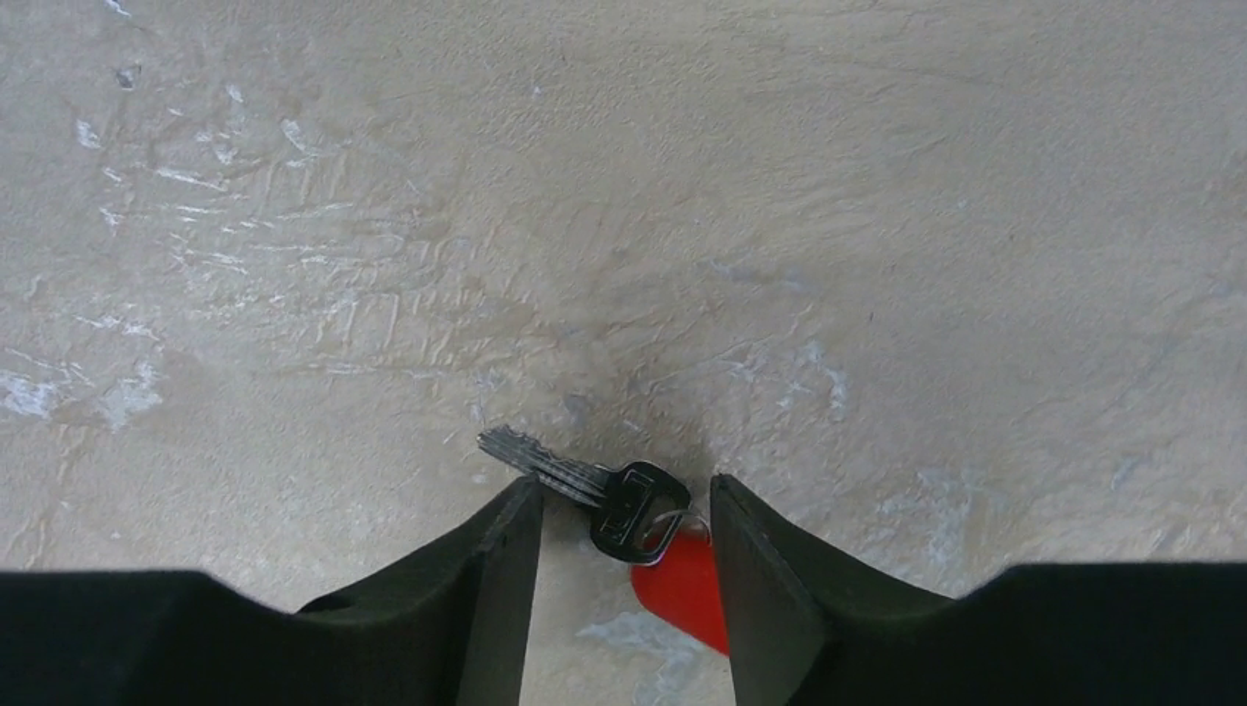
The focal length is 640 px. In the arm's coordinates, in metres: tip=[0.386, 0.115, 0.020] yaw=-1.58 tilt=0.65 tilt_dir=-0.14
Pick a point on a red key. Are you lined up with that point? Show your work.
Red key: at (672, 584)
Going straight down, the gripper lands at: (625, 469)
Offset right in the image ≈ 0.010 m
Offset up in the image ≈ -0.027 m
Image right, in the arm's axes = (cos(yaw), sin(yaw)) = (cos(-1.58), sin(-1.58)) = (-0.009, -1.000)
Image up, in the arm's axes = (-sin(yaw), cos(yaw)) = (1.000, -0.009)
Move = offset right × image right + offset up × image up = 0.010 × (-0.009, -1.000) + (-0.027) × (1.000, -0.009) = (-0.027, -0.010) m
New position = tip + move = (0.386, 0.115) + (-0.027, -0.010) = (0.359, 0.105) m
Distance to move = √((-0.027)² + (-0.010)²) = 0.029 m
Lined up (within 0.02 m)? 0.029 ≥ 0.02, so no
